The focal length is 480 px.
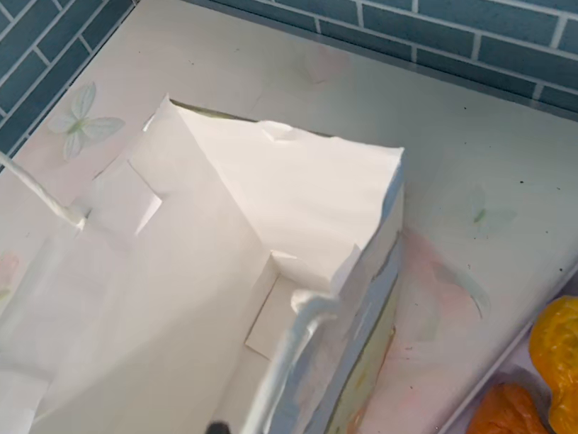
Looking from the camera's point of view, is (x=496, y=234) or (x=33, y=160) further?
(x=33, y=160)

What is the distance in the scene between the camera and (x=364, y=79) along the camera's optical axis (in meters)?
0.529

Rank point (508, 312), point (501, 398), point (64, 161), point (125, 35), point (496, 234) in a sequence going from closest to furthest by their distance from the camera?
point (501, 398) → point (508, 312) → point (496, 234) → point (64, 161) → point (125, 35)

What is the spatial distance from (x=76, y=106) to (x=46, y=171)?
0.098 m

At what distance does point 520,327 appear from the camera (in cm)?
40.9

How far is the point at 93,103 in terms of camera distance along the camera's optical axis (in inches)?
24.16

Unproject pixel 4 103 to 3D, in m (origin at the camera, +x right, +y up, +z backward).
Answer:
(-0.393, 0.146, -0.605)

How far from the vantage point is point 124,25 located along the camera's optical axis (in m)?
0.653

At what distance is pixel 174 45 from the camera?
61.7 cm

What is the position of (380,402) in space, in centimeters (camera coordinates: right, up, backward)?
(6.8, -13.4, -40.5)

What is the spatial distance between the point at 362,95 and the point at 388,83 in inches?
1.22

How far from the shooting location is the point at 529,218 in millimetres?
442

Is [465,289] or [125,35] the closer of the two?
[465,289]

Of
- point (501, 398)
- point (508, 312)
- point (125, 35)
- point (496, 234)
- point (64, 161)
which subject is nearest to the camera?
point (501, 398)

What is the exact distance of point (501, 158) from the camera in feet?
1.524

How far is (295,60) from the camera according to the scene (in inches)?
21.88

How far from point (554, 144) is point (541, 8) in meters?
0.114

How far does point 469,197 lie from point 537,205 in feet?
0.174

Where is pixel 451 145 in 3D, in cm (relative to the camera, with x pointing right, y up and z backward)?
(15.2, 6.7, -48.0)

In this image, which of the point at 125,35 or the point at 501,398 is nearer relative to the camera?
the point at 501,398

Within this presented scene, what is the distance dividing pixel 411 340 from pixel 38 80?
573 mm

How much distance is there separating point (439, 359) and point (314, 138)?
261mm

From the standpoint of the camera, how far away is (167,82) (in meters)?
0.600
